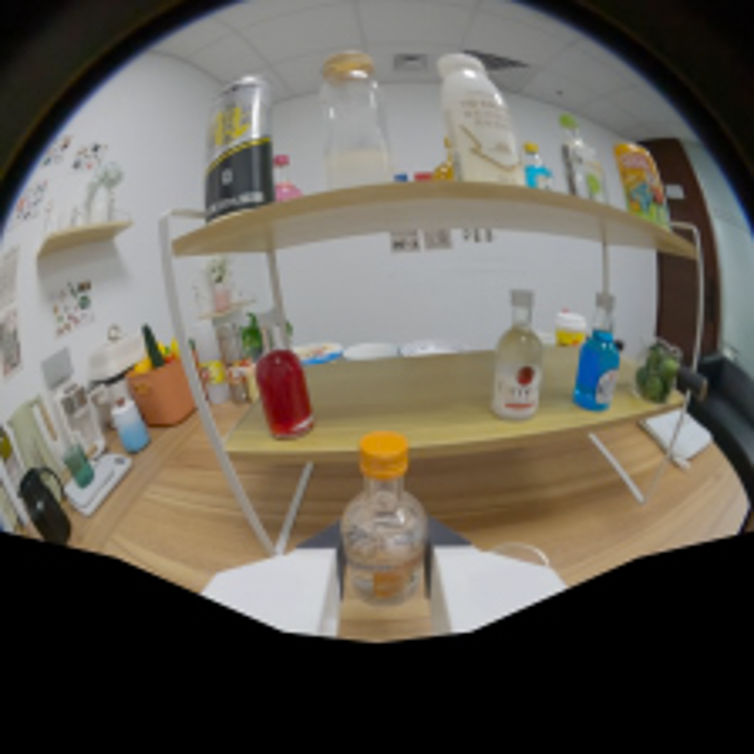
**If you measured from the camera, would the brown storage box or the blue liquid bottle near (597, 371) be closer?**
the blue liquid bottle

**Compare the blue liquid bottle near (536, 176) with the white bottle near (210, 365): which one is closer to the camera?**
the blue liquid bottle

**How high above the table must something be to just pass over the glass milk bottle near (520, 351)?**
~25.4 centimeters

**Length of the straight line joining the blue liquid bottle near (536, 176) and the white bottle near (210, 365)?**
~74.6 centimeters

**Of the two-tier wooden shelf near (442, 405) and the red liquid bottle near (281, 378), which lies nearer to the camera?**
the red liquid bottle

